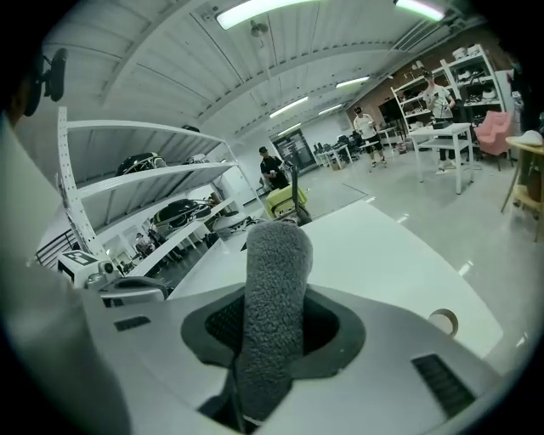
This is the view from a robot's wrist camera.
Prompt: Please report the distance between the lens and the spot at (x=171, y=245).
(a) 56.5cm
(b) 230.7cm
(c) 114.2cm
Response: a

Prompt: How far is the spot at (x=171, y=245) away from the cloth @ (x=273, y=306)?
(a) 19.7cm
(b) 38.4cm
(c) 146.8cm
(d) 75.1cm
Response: d

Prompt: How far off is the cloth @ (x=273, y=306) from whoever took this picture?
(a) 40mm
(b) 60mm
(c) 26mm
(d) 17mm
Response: b

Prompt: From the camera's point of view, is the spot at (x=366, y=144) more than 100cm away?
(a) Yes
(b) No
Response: a

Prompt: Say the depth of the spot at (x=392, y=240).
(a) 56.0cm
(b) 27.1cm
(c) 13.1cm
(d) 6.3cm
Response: b

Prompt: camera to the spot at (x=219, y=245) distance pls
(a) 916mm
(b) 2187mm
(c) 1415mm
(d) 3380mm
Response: c

